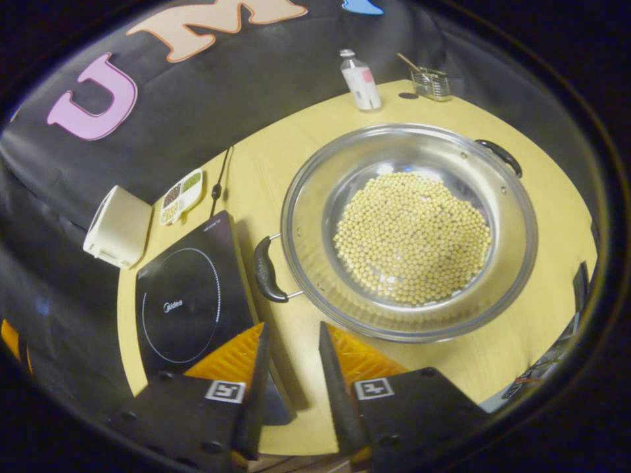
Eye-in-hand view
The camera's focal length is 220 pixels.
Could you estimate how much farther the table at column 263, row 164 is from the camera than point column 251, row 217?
Approximately 6.7 cm.

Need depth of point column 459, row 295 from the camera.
Approximately 18.3 cm.

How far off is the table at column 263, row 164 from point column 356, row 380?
Approximately 44.2 cm.

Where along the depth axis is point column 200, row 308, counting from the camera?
Approximately 22.5 cm.

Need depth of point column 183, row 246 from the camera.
Approximately 28.6 cm.

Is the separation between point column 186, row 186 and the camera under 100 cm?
Yes.

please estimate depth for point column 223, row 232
Approximately 27.7 cm.

